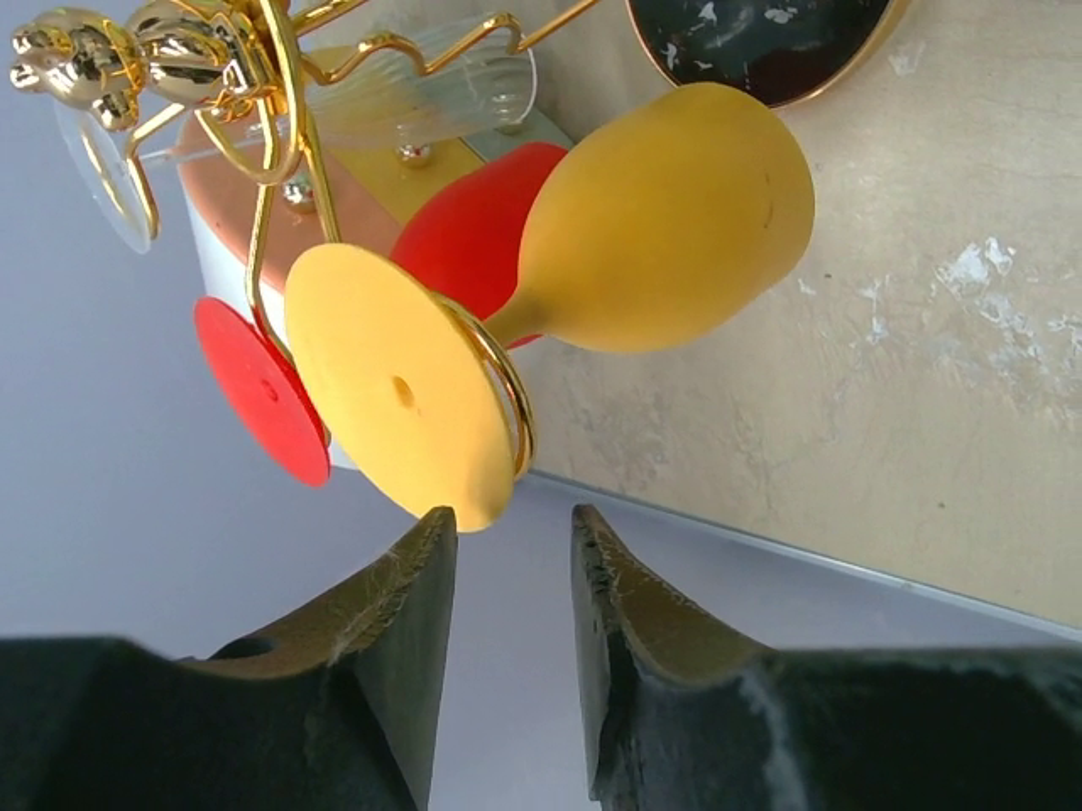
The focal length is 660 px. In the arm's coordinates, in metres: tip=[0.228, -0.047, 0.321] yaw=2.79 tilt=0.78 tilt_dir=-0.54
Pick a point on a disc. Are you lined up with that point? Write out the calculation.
Disc: at (399, 387)
Where the gripper would land if it went straight down: (969, 173)
Gap right in the image ≈ -0.038 m
Gap up in the image ≈ 0.018 m (measured in the arm's xy plane; from this camera angle, the point appears below the landing spot)
Image right, in the arm's axes = (cos(yaw), sin(yaw)) = (cos(2.79), sin(2.79)) = (-0.939, 0.344)
Image up, in the arm's axes = (-sin(yaw), cos(yaw)) = (-0.344, -0.939)
Move = gap right × image right + gap up × image up = -0.038 × (-0.939, 0.344) + 0.018 × (-0.344, -0.939) = (0.029, -0.030) m
Target = tip + move = (0.228, -0.047) + (0.029, -0.030) = (0.257, -0.077) m
Distance to move = √(0.029² + (-0.030)²) = 0.042 m
Lined up (within 0.02 m)? 0.042 ≥ 0.02, so no
